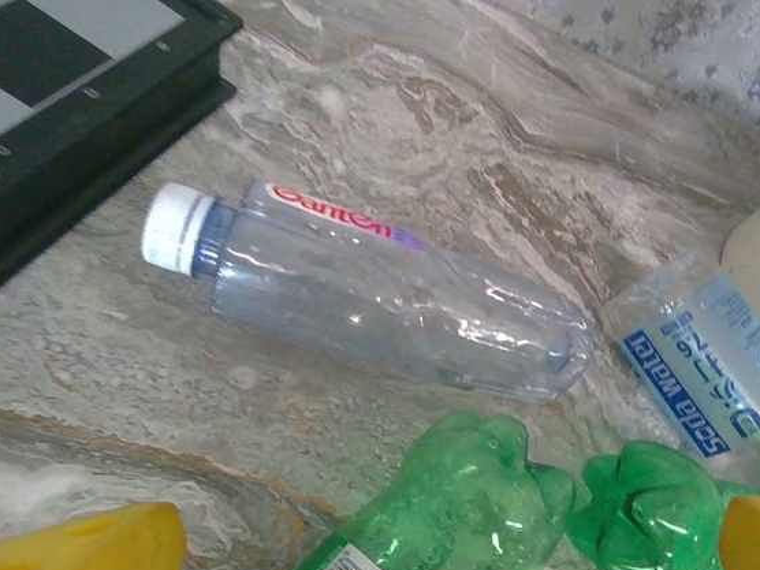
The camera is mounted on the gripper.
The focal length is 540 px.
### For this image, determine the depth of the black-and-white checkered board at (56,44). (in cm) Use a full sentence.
The black-and-white checkered board at (56,44) is at a depth of 20.0cm.

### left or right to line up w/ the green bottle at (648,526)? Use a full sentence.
In the photo, the green bottle at (648,526) is found to the right of the gripper.

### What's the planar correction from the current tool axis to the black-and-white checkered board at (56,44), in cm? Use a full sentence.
The in-plane displacement from the gripper axis to the black-and-white checkered board at (56,44) amounts to 14.8cm to the left and 8.2cm up.

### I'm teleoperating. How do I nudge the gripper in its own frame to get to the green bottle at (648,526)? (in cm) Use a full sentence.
The TCP reaches the green bottle at (648,526) after a tool-frame translation of 7.6cm to the right, 8.2cm down and 8.1cm forward.

